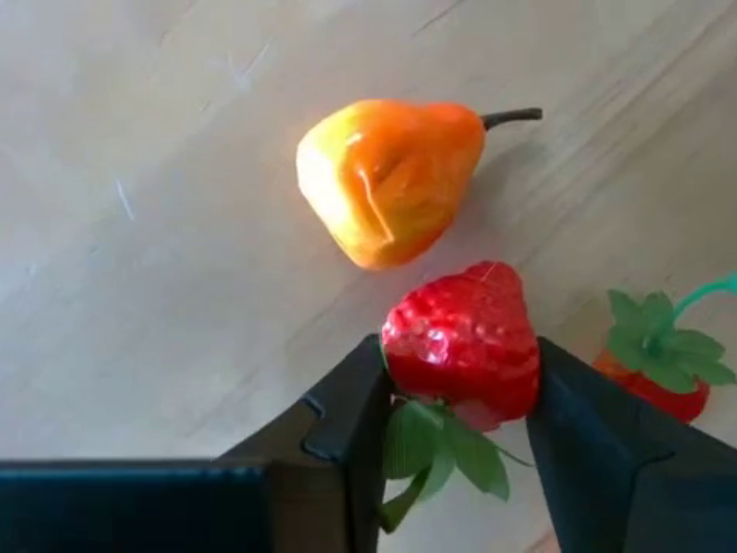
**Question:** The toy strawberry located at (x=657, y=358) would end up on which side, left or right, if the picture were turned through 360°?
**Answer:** right

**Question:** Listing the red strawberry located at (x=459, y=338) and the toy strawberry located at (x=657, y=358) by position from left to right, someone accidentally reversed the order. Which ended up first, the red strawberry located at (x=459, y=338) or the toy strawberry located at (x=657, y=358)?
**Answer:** the toy strawberry

